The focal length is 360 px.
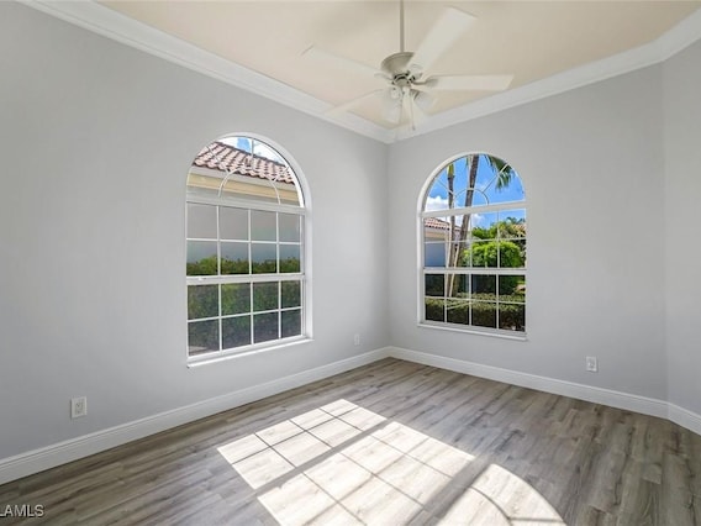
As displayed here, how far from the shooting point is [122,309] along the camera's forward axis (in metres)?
2.49

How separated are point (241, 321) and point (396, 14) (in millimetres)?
2643

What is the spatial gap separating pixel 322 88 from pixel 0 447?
3.45 meters

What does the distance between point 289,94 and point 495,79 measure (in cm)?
195

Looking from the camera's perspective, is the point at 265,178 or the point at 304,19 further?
the point at 265,178

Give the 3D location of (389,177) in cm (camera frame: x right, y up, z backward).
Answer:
(49, 108, -457)

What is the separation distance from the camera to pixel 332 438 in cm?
253

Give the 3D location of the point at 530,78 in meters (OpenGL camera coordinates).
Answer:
(1.62, 1.66, -3.25)

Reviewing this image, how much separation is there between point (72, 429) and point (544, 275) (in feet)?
12.5

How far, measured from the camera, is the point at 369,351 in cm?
434

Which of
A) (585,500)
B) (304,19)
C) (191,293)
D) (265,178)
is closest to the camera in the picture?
(585,500)

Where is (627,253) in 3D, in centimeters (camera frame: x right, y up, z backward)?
(225, 7, -291)

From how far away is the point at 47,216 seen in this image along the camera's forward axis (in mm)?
2204

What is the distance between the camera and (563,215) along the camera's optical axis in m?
3.24

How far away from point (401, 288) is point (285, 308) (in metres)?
1.54

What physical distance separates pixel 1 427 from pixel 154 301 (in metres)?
1.02

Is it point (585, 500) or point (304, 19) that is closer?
point (585, 500)

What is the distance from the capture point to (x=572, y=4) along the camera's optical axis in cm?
230

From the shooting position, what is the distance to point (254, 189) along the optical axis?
3.35 metres

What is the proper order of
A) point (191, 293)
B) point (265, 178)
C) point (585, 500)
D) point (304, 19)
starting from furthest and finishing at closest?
point (265, 178)
point (191, 293)
point (304, 19)
point (585, 500)

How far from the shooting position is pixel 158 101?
266cm

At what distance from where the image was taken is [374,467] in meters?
2.18
